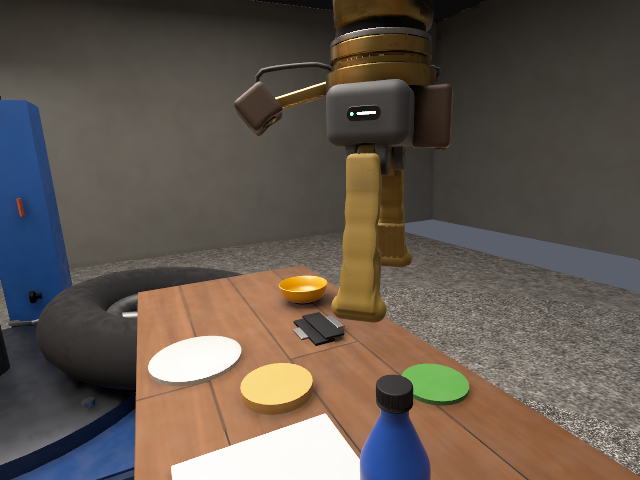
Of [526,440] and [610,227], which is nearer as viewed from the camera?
[526,440]

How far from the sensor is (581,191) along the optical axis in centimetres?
425.3

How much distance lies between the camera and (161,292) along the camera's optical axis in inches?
41.88

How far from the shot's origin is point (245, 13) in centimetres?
472.6

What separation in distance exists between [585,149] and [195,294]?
15.158 ft

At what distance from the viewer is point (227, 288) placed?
107.3 centimetres

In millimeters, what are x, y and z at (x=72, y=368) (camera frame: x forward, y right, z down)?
(1365, -880, 457)

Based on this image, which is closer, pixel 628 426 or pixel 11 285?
pixel 628 426

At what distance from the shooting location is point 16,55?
3898 mm

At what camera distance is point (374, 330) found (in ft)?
2.560

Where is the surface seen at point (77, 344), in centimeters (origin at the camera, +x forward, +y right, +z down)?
(135.5, -85.6, 36.9)

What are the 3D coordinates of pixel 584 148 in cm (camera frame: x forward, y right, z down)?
(416.7, 287.2, -99.3)

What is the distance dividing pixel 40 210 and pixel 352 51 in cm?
230.8

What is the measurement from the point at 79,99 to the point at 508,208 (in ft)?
17.552

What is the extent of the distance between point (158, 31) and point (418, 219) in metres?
4.524

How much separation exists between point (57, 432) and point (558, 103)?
17.080ft

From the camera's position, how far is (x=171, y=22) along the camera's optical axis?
4.414 meters

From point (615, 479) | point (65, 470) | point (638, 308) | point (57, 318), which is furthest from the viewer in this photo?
point (638, 308)

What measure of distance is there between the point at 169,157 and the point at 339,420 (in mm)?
4703

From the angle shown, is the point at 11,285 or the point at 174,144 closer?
the point at 11,285

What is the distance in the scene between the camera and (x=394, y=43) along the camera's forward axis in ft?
0.700

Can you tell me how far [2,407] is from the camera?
1.357m

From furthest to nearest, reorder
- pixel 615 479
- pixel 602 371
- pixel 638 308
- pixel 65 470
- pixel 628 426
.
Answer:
pixel 638 308
pixel 602 371
pixel 628 426
pixel 65 470
pixel 615 479
